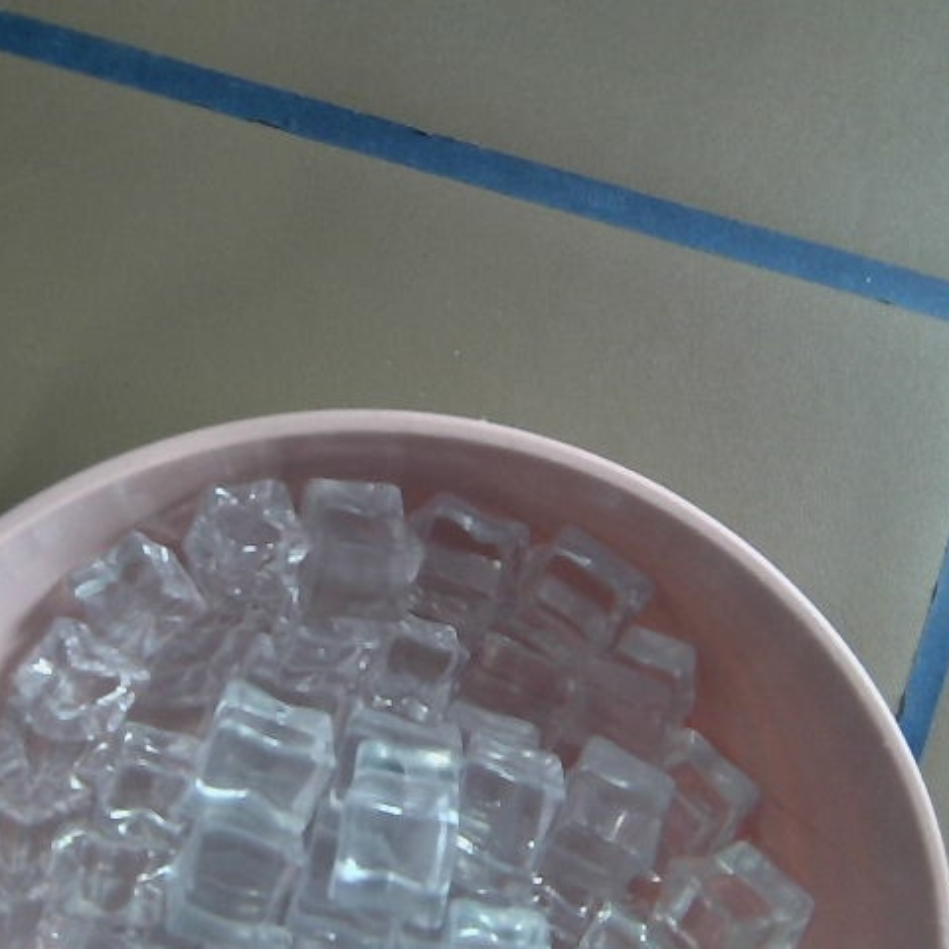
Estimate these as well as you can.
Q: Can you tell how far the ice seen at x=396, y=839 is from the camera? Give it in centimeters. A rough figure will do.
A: roughly 19 cm
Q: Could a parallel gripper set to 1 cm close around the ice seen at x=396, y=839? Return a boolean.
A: false
